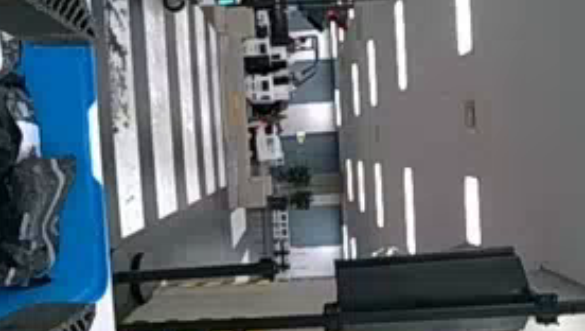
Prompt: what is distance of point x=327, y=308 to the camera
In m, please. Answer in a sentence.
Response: The z-distance from the camera to point x=327, y=308 is 1.756m.

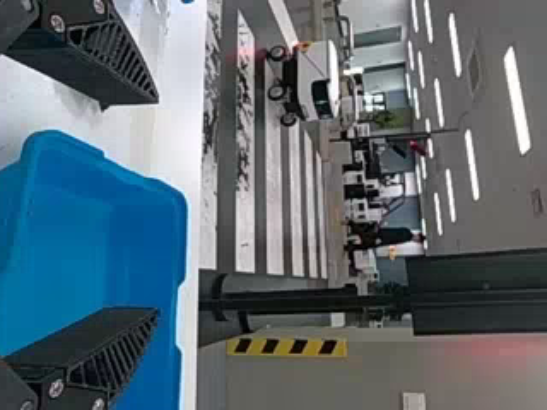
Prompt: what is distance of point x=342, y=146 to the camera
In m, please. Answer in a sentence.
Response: The z-distance from the camera to point x=342, y=146 is 7.318m.

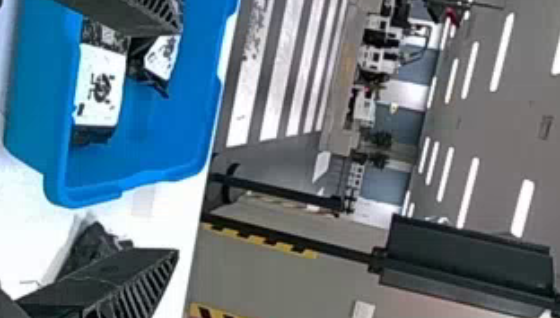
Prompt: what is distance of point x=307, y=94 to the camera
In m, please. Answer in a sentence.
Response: The z-distance from the camera to point x=307, y=94 is 4.939m.

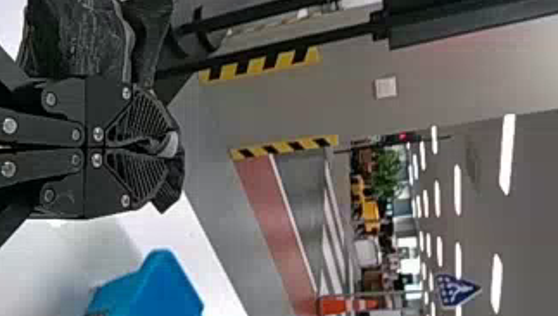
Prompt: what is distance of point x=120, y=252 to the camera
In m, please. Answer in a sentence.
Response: The z-distance from the camera to point x=120, y=252 is 0.433m.

